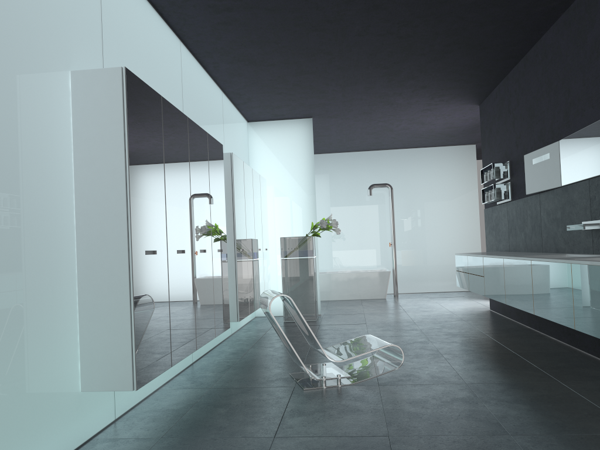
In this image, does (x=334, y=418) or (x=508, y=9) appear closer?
(x=334, y=418)

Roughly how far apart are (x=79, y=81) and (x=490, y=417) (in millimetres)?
3747

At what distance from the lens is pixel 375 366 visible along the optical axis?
16.7ft

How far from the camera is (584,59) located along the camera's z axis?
5.39 metres

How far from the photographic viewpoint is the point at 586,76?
211 inches

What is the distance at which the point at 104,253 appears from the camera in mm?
3552

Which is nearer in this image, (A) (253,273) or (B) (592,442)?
(B) (592,442)

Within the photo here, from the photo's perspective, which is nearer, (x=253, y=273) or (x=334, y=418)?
(x=334, y=418)

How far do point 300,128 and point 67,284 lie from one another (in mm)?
7129

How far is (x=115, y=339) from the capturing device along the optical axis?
353 centimetres

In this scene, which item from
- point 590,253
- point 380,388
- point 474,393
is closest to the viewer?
point 474,393

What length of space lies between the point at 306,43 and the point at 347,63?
3.11ft

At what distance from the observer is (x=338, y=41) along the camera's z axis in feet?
20.9

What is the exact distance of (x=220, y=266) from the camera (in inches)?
233

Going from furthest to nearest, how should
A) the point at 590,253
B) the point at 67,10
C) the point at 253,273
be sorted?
the point at 253,273
the point at 590,253
the point at 67,10

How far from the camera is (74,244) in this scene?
3.56m

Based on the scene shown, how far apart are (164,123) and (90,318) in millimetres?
1696

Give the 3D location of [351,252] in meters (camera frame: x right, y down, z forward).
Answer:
(1.35, 0.42, 13.65)

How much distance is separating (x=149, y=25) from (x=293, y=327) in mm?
5102

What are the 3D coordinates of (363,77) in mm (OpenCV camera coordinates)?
(949, -2369, 7755)

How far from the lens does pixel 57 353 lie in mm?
3290

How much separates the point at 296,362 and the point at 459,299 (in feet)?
24.5

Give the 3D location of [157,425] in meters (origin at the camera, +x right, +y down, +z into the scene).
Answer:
(-1.06, 1.41, 3.87)
